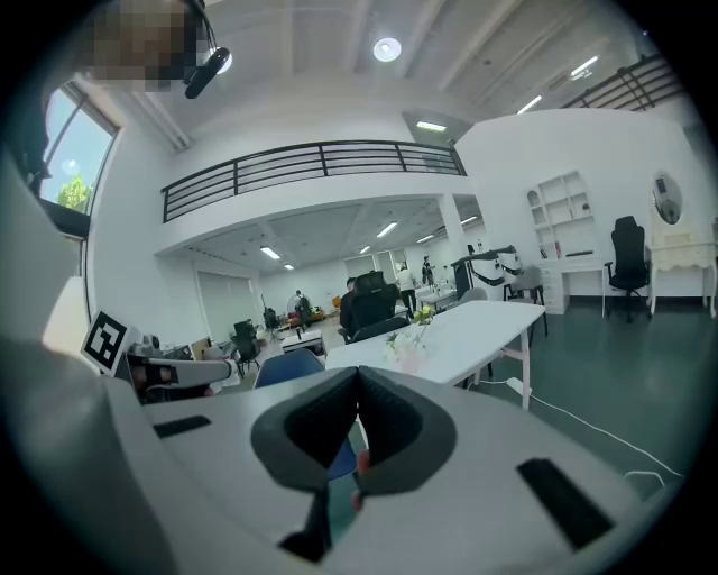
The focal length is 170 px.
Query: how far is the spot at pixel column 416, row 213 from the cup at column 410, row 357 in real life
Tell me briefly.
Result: About 436 cm, straight-line.
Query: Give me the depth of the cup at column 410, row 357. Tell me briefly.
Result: 57 cm.
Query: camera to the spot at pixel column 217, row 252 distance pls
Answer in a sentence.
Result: Its depth is about 328 cm.
